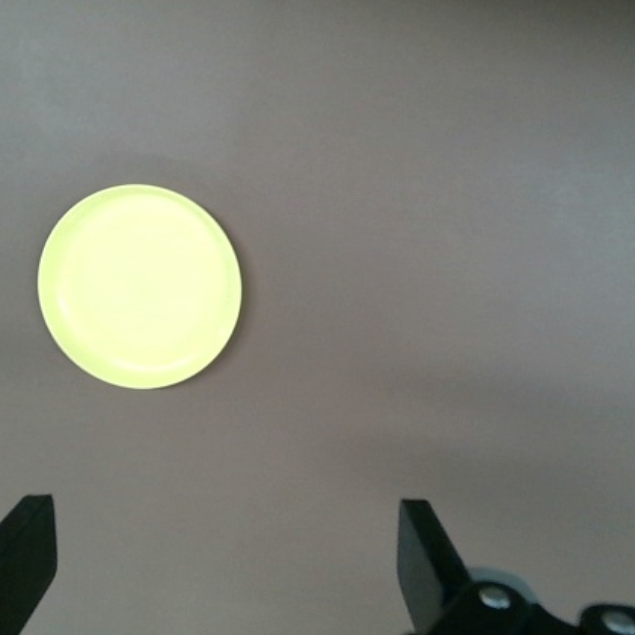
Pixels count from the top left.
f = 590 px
Q1. So how far away from us is the yellow plate located at (x=139, y=276) in this picture (inches)? Roughly is fine.
A1. 21 in

Q2. Estimate the yellow plate located at (x=139, y=276)'s real width, not how big it looks in the image. Report lengths in inches. Roughly is fine.
A2. 7 in

